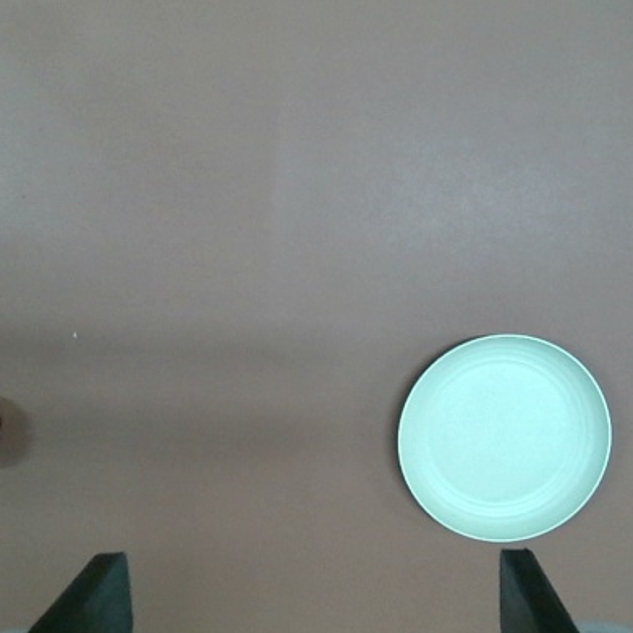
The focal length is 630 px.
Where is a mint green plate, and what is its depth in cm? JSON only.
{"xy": [505, 424], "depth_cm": 66.9}
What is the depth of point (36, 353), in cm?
67.2
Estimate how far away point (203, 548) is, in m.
0.697
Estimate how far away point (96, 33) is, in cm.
62.8
